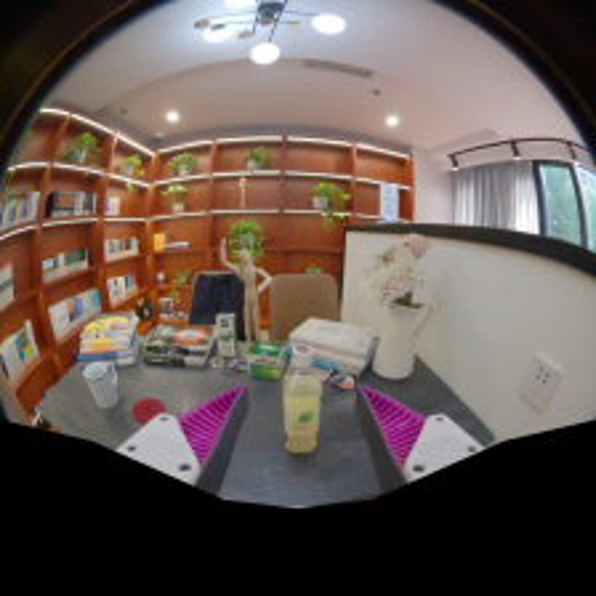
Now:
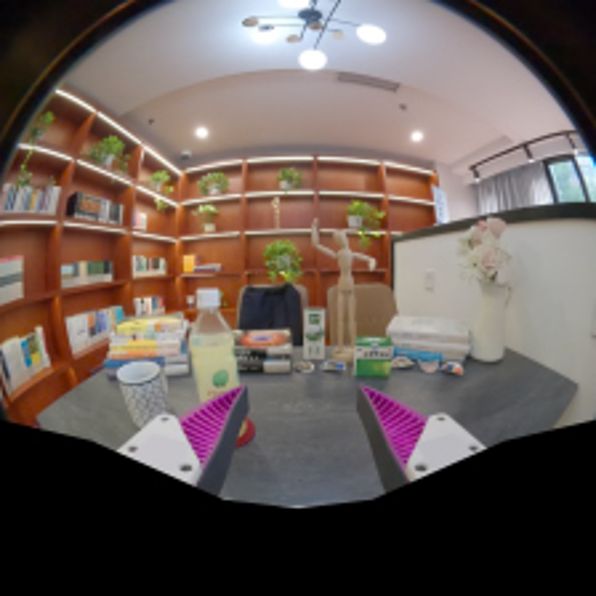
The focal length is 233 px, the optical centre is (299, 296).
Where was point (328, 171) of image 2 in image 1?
[297, 151]
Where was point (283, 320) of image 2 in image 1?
[228, 307]
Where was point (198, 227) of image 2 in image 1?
[168, 207]
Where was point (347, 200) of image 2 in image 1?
[314, 181]
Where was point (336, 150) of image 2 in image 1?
[306, 131]
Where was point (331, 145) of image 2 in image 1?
[301, 125]
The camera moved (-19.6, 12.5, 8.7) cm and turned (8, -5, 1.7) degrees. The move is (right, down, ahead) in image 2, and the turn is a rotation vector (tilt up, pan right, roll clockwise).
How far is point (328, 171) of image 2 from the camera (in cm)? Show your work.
Same point in image 1: (297, 151)
Lens distortion: too large to triangulate
Depth ≈ 245.7 cm
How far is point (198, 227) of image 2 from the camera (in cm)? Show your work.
Same point in image 1: (168, 207)
Lens distortion: too large to triangulate
Depth ≈ 255.2 cm
